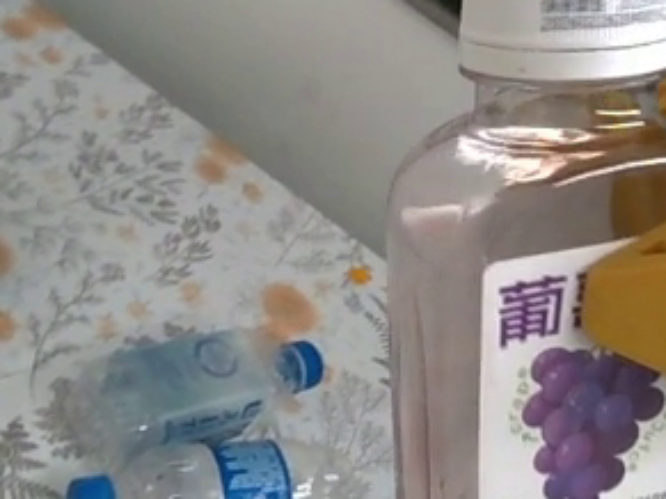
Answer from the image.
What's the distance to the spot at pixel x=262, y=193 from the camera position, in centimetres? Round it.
Approximately 74 centimetres.
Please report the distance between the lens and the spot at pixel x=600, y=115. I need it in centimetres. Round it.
Approximately 17 centimetres.
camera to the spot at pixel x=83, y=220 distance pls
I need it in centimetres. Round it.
Approximately 62 centimetres.
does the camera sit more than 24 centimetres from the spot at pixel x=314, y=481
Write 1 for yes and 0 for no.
1
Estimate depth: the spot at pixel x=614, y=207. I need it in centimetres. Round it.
Approximately 17 centimetres.
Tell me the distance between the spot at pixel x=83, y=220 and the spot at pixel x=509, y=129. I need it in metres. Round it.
Approximately 0.50 metres.
